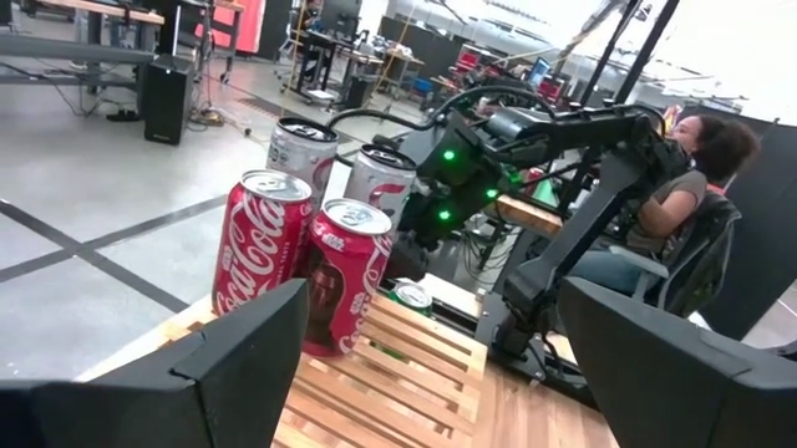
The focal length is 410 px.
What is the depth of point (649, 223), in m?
1.58
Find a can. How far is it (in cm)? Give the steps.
Location: (303, 148)
Edges: (267, 153), (330, 171)
Size in pixels = sqrt((330 - 267)**2 + (171 - 153)**2) = 66 px
True size ~ 5.7 cm
Distance from the camera = focal length * true size / size in pixels = 410 * 5.7 / 66 = 35.4 cm
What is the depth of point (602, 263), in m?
1.73
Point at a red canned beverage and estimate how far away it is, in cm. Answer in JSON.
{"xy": [346, 254], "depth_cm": 28.4}
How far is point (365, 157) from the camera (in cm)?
34.8
